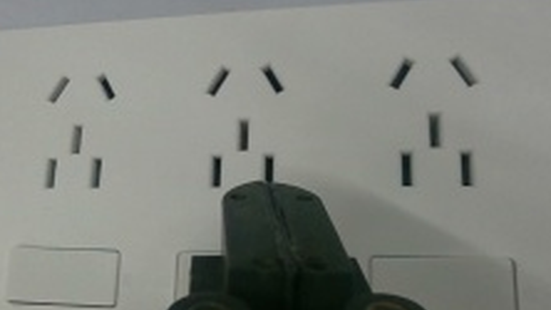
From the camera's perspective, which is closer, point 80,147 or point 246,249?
point 246,249

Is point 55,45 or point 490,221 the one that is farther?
point 55,45

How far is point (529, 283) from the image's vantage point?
11.7cm

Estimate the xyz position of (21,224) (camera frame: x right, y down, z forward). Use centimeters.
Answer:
(-6.6, 1.8, 13.3)

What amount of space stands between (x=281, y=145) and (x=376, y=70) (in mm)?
29

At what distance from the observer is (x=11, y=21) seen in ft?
0.594

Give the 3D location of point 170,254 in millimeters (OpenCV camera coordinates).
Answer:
(-25, 24, 127)

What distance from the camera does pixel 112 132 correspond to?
13.8 cm

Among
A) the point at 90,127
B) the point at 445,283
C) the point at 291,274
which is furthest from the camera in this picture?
the point at 90,127

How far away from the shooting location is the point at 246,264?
0.249 feet

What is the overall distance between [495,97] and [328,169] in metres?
0.040

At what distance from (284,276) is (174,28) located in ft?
0.296

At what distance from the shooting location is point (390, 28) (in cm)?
13.7

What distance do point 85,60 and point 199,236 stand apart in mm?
59

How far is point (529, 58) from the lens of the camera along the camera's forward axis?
130 mm

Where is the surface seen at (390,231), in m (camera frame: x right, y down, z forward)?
(0.025, 0.017, 0.123)

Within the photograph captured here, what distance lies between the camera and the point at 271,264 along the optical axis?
3.01 inches

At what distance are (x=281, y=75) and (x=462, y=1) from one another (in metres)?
0.046

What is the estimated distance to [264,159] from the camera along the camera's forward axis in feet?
0.431

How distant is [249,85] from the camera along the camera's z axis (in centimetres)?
13.7

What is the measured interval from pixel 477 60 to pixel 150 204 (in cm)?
8.4

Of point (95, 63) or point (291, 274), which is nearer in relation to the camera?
point (291, 274)

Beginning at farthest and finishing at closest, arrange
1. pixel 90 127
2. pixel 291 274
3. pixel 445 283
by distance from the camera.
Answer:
pixel 90 127 → pixel 445 283 → pixel 291 274
